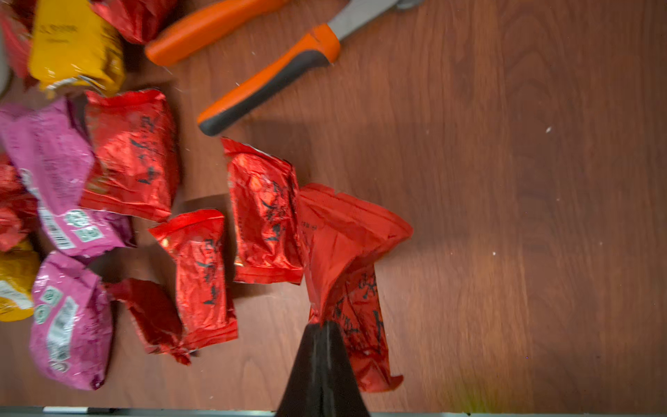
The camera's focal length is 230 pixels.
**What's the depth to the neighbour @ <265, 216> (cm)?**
17 cm

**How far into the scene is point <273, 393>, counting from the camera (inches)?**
8 in

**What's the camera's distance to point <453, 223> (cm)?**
15 cm

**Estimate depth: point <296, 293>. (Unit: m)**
0.18 m

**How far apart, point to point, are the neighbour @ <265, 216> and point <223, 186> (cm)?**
5 cm

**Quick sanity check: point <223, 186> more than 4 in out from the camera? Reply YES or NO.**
YES

